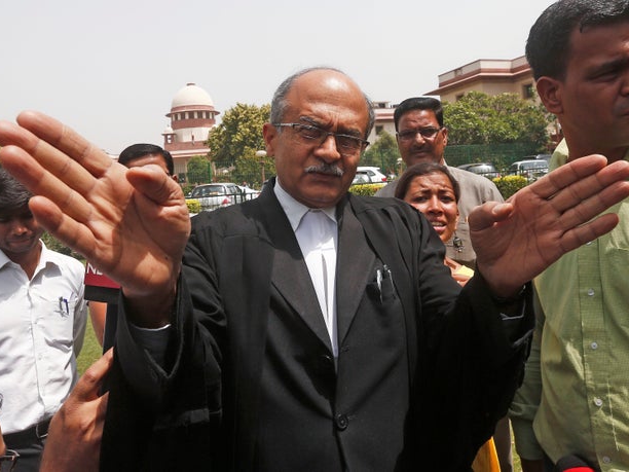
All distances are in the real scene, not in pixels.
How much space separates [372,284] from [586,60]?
37.3 inches

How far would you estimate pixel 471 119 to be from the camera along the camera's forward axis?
35.4 m

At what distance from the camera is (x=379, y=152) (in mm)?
35007

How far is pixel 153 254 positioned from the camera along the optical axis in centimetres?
152

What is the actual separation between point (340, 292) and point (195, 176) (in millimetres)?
27019

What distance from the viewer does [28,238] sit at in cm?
298

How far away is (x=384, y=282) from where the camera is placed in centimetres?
199

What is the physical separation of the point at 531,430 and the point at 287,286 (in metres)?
1.10

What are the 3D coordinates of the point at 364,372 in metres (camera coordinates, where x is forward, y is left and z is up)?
(1.88, -0.15, -0.41)

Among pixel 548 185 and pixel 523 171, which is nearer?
pixel 548 185

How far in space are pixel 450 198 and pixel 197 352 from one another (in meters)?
2.10

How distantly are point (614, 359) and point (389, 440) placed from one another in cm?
71

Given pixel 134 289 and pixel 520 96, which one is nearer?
pixel 134 289

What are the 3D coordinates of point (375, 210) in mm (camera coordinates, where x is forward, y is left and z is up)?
(2243, -221, 93)

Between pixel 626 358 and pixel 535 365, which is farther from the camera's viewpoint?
pixel 535 365

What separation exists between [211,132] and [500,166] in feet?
70.7

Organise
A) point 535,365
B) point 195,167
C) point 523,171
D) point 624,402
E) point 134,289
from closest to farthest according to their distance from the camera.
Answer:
point 134,289, point 624,402, point 535,365, point 523,171, point 195,167

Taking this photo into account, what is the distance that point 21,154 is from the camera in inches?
52.8

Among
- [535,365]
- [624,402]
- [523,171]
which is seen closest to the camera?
[624,402]

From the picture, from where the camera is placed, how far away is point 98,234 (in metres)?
1.44

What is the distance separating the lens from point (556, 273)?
2049 mm

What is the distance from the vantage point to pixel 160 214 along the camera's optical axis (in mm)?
1495

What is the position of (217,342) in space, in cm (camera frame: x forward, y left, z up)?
(184, 29, -32)
